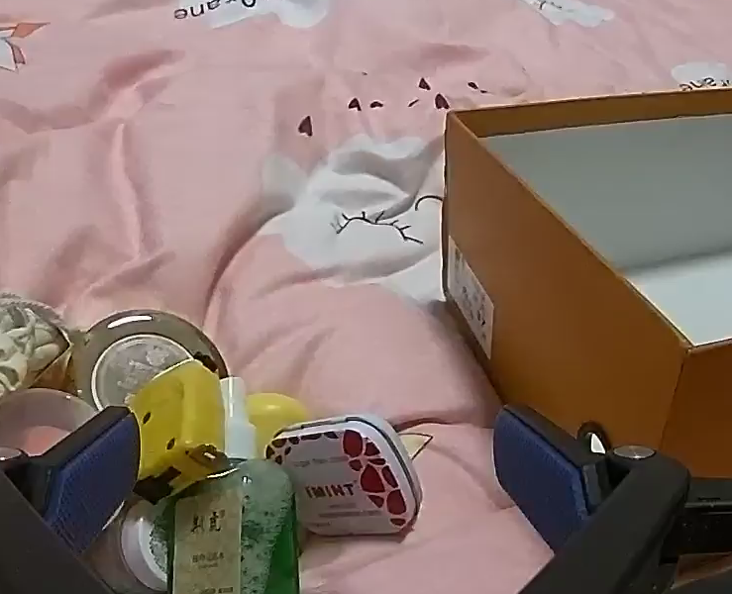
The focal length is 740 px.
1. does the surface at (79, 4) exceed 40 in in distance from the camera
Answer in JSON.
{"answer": false}
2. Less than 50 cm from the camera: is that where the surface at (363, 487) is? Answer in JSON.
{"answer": true}
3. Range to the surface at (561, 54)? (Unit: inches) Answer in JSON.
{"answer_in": 27.4}
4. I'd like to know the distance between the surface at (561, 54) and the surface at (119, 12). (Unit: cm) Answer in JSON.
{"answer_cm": 44.7}
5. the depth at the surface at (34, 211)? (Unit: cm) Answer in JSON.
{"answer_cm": 36.2}
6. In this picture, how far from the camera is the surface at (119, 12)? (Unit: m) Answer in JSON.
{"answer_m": 0.675}
